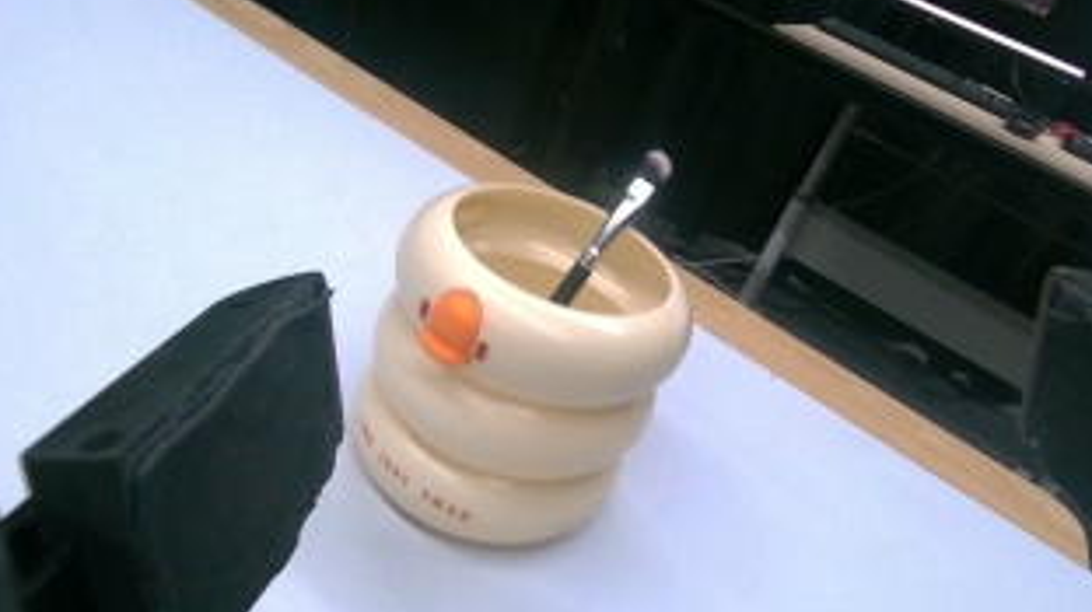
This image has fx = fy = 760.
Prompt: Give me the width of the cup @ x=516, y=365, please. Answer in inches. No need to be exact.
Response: 4 inches

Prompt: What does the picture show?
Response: A cream-coloured, ringed holder with an orange beak and a small brush inside stands on a pale tabletop between dark gripper fingers, with a desk and keyboard in the background.

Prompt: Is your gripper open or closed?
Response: It is open.

